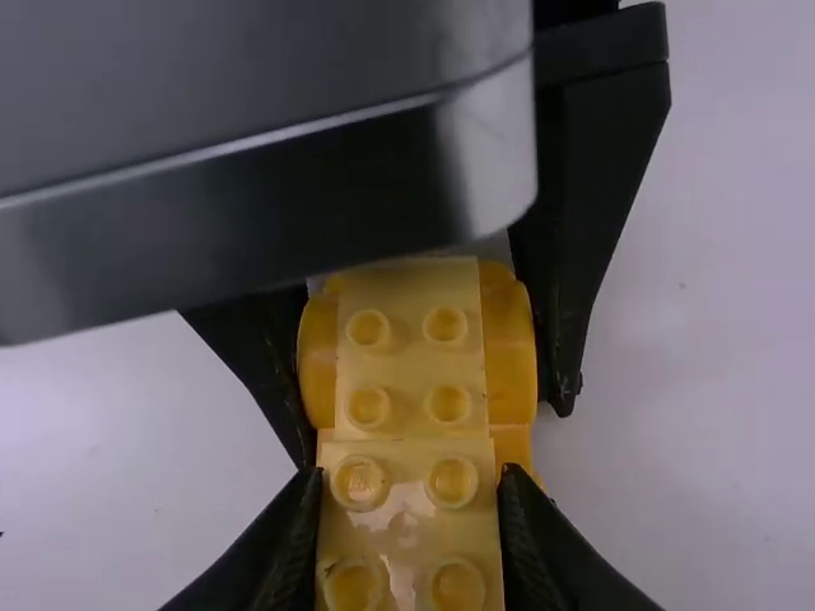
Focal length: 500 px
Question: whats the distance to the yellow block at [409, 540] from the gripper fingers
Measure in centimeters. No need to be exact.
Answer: 1 centimeter

